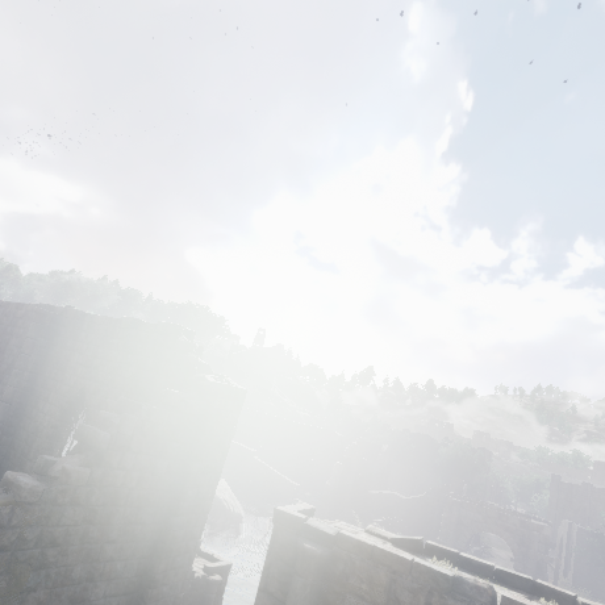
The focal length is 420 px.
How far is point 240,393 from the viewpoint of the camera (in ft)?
40.9

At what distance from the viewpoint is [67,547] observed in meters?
8.65

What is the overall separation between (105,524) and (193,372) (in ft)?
15.2

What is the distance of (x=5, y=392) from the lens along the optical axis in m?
16.3

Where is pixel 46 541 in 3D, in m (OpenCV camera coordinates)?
(-5.24, 4.95, 8.27)

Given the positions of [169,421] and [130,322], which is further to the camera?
[130,322]

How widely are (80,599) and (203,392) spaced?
539 centimetres

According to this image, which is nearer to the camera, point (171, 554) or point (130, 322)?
point (171, 554)

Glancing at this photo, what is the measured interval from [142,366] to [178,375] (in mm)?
1705

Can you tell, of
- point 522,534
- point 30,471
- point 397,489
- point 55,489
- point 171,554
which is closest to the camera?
point 55,489

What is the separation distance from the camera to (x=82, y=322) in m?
16.5

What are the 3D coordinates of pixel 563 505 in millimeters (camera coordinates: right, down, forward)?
(45714, 36197, 72712)

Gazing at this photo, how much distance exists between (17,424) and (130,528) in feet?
30.9

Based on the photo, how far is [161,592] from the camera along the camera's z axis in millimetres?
10461

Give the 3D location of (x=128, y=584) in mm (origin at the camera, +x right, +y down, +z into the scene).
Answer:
(-4313, 7041, 9957)

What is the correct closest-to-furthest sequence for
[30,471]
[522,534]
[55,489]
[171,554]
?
[55,489]
[171,554]
[30,471]
[522,534]

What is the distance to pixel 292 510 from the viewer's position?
28.2 ft

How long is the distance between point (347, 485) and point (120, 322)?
34124 millimetres

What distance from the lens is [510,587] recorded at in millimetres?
8227

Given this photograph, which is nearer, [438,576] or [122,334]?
[438,576]

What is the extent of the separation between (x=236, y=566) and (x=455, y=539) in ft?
57.6

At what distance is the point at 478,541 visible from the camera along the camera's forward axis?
2033 inches

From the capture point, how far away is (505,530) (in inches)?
1251
